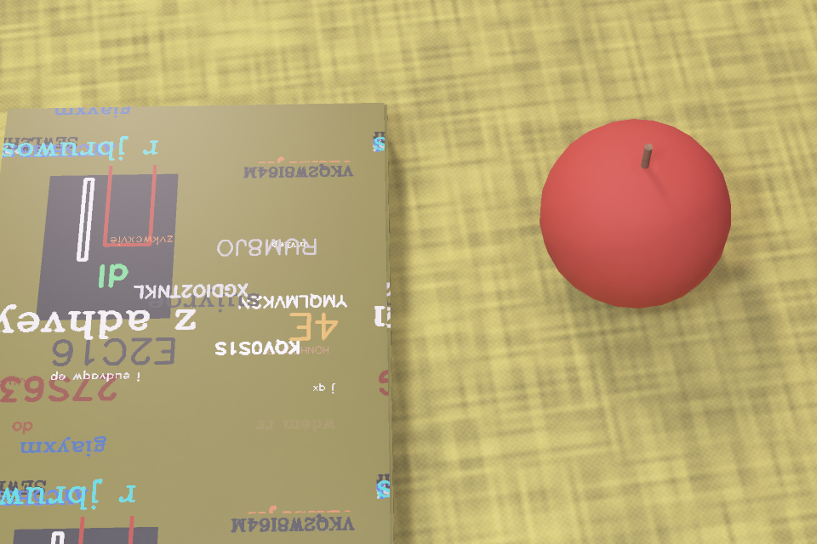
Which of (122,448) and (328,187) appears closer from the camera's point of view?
(122,448)

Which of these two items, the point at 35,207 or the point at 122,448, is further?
the point at 35,207

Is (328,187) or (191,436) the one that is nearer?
(191,436)

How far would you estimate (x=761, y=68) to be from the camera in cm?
62.4

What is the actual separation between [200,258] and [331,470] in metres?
0.086

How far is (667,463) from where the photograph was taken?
547 millimetres

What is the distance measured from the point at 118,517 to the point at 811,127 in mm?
274

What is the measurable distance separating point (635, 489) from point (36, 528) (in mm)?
182

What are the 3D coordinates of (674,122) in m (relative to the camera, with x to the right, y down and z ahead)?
(0.093, -0.052, 0.612)

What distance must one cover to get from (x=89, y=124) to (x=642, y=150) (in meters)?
0.186

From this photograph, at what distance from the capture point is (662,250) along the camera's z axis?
0.533 metres

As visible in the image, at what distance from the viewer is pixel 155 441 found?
52.9 cm

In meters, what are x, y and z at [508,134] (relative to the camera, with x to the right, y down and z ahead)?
(0.035, -0.048, 0.610)

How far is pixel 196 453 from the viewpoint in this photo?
52.7 cm

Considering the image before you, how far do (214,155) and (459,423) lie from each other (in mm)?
122

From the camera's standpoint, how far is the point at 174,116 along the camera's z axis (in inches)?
23.20

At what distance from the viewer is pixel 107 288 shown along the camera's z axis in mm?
556

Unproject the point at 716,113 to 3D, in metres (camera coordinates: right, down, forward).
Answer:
(0.108, -0.056, 0.614)

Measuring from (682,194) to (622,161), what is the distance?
2.1cm

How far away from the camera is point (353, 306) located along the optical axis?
55.2cm

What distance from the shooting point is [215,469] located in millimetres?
524
